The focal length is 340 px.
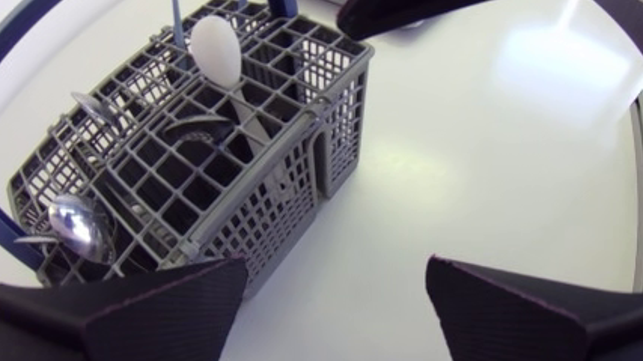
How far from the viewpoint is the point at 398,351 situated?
0.21 m

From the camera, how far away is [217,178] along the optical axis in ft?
0.52

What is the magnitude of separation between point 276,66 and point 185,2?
415 millimetres

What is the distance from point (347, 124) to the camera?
0.22 metres

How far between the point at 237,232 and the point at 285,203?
4.3 cm

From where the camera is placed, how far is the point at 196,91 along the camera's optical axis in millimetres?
178

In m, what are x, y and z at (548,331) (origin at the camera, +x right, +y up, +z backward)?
(0.037, -0.025, -0.043)

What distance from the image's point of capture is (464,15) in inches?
16.57

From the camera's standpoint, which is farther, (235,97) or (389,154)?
(389,154)

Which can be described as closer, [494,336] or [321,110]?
[494,336]

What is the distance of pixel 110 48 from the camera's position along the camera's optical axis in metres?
0.42

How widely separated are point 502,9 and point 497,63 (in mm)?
164

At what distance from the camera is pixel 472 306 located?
0.07 meters

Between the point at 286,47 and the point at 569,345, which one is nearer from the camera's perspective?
the point at 569,345

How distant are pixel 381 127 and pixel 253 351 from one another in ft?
0.73

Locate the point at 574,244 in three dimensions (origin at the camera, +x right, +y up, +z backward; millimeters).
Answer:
(224, -57, -239)

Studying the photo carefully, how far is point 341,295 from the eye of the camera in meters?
0.23
